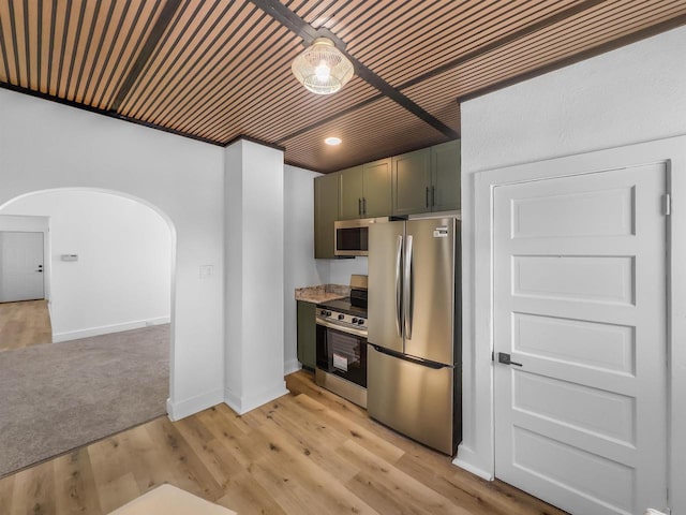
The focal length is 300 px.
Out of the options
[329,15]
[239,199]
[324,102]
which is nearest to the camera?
[329,15]

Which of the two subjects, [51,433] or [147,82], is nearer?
[147,82]

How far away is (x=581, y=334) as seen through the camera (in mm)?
1688

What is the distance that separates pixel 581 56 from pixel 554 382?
1846 mm

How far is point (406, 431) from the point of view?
8.00ft

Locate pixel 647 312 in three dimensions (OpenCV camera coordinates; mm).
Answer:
(1526, 276, 1493)

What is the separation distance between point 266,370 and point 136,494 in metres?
1.33

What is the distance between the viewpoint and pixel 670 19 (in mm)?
1382

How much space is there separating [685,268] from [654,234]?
7.6 inches

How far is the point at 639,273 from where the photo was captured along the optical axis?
150 centimetres

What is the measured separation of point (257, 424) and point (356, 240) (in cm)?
201

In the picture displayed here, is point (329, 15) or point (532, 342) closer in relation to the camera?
point (329, 15)

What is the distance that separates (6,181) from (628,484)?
412 centimetres

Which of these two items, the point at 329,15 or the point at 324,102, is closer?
the point at 329,15

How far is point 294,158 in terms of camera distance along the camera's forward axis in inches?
138

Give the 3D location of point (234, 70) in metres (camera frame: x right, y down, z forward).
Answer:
(-0.65, -1.11, 1.77)

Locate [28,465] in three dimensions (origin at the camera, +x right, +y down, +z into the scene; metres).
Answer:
(-2.23, 1.47, 2.12)

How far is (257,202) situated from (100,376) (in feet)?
9.72

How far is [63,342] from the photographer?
4863 millimetres

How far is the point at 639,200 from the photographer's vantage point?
150 cm

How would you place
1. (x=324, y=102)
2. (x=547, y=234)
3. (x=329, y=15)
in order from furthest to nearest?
1. (x=324, y=102)
2. (x=547, y=234)
3. (x=329, y=15)

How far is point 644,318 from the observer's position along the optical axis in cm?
150

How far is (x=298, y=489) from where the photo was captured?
1.94 m
